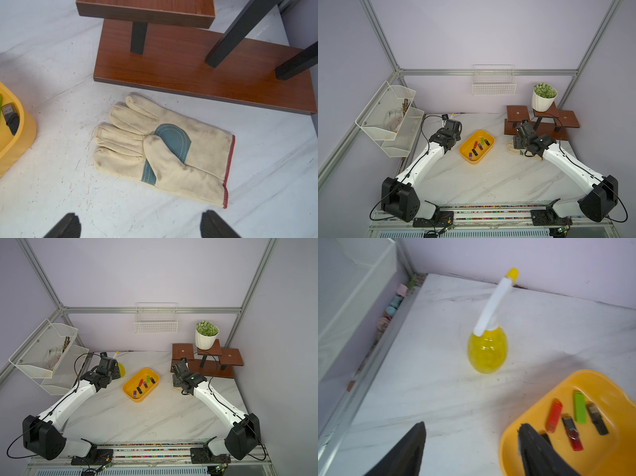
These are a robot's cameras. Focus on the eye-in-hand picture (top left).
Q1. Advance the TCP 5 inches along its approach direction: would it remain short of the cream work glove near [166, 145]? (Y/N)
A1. Y.

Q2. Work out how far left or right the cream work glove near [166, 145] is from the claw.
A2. 4.8 centimeters to the right, roughly.

